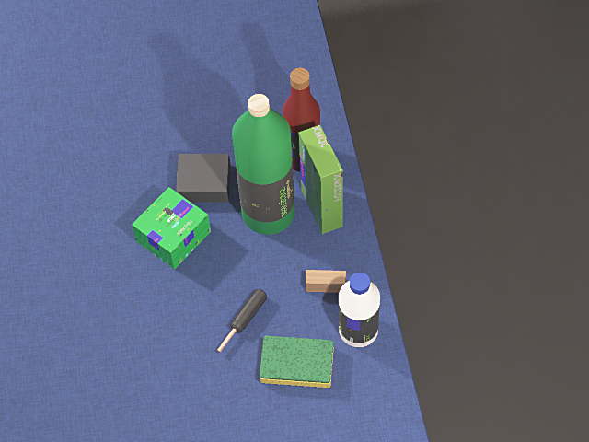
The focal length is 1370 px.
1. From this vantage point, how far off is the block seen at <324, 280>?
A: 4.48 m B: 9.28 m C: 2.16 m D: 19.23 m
C
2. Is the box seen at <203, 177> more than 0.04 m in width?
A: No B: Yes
B
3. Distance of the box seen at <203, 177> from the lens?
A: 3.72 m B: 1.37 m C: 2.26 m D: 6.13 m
C
